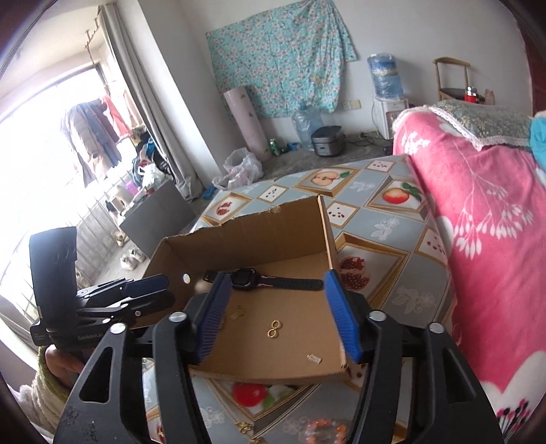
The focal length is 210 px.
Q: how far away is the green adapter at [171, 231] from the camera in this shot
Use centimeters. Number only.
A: not in view
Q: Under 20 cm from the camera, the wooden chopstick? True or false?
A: wooden chopstick not found
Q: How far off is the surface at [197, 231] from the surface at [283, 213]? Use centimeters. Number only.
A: 14.8
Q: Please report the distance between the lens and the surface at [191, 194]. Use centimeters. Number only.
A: 188.3
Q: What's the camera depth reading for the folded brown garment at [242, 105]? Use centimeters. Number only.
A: not in this picture
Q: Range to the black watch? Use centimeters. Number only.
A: 34.6
